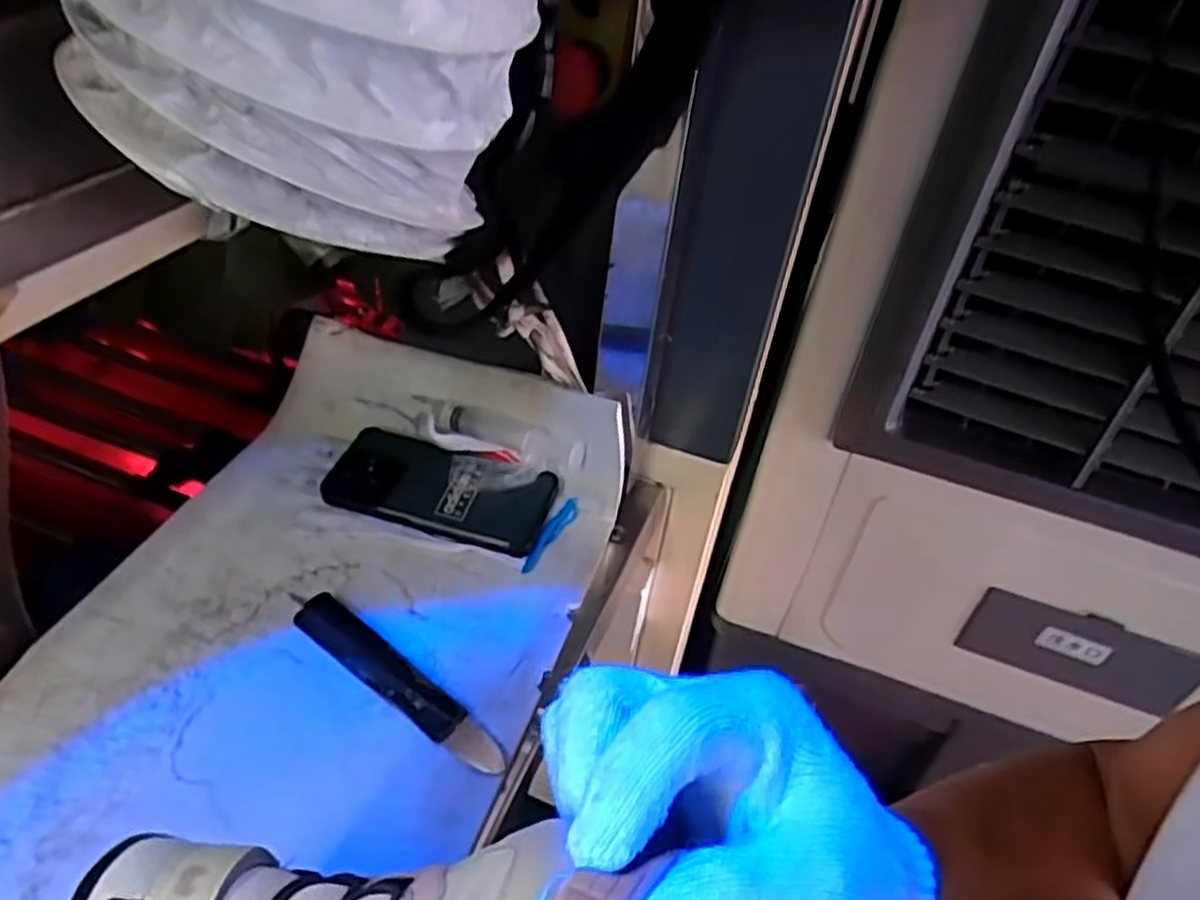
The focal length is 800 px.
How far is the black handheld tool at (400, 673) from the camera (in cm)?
48.8
